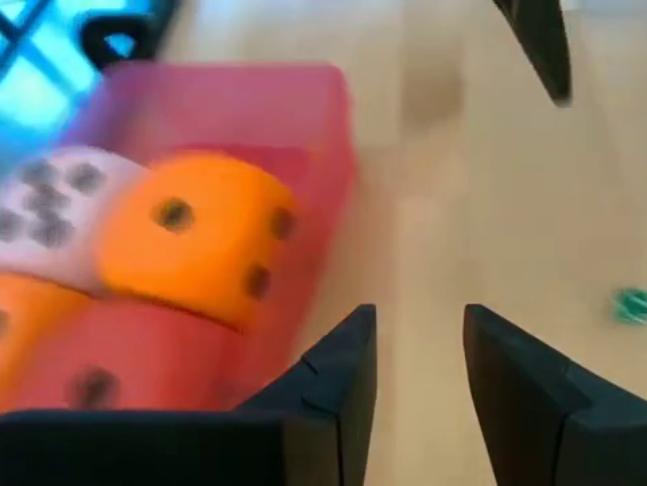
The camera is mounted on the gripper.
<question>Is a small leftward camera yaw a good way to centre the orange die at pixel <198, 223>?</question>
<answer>yes</answer>
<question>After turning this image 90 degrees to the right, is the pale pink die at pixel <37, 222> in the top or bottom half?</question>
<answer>top</answer>
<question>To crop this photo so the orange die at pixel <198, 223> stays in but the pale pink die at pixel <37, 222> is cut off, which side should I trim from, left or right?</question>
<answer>left</answer>
